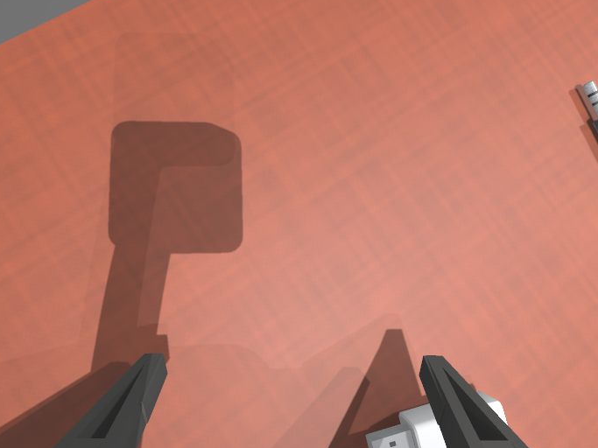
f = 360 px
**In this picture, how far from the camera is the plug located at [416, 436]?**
9.9 cm.

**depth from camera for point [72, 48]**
11.8 cm.

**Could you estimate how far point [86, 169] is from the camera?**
11.3 cm.

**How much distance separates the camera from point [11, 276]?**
10.6 cm.

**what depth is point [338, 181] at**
12.1 cm.

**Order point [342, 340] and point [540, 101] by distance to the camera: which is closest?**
Point [342, 340].

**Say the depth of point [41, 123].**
11.4 cm.

